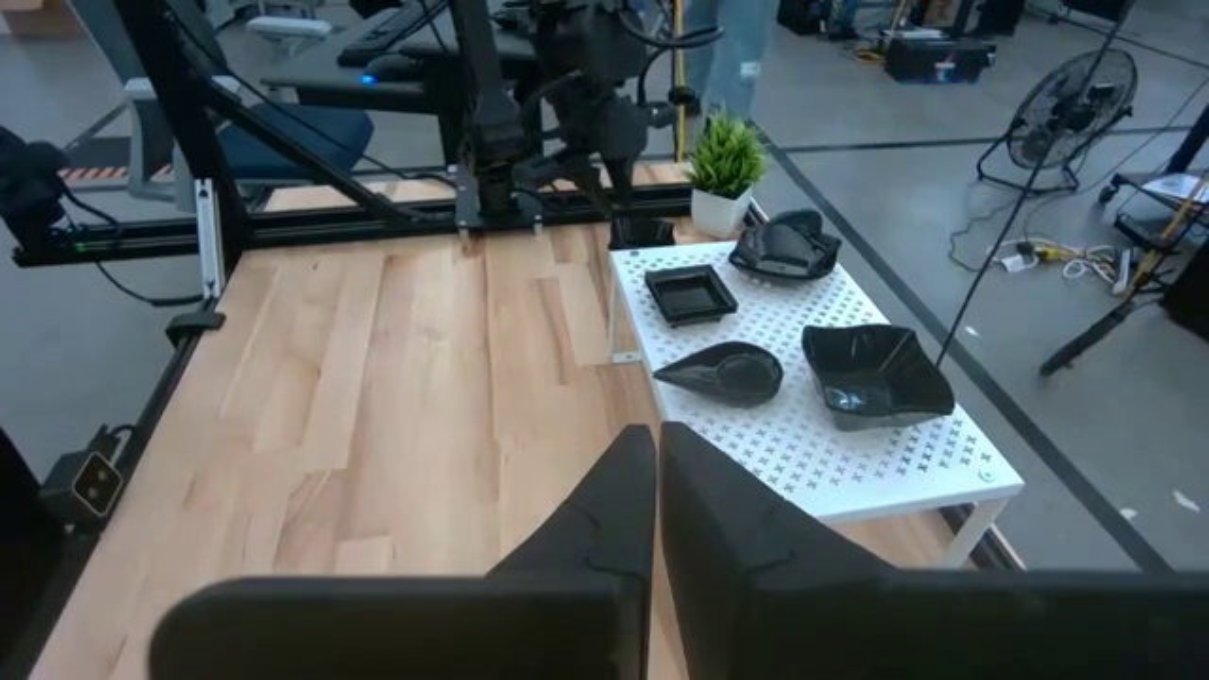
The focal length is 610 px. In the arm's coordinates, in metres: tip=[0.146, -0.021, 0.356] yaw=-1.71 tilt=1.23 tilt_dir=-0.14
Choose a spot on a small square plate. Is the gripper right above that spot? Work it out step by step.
Small square plate: pixel (690, 293)
Where the gripper would land: below the image
Offset right in the image ≈ 0.068 m
Offset up in the image ≈ 0.366 m
Image right, in the arm's axes = (cos(yaw), sin(yaw)) = (cos(-1.71), sin(-1.71)) = (-0.139, -0.990)
Image up, in the arm's axes = (-sin(yaw), cos(yaw)) = (0.990, -0.139)
Move = offset right × image right + offset up × image up = 0.068 × (-0.139, -0.990) + 0.366 × (0.990, -0.139) = (0.353, -0.118) m
Goal = tip + move = (0.146, -0.021) + (0.353, -0.118) = (0.499, -0.139) m
Distance to move = √(0.353² + (-0.118)²) = 0.372 m
Lined up (within 0.02 m)? 0.372 ≥ 0.02, so no
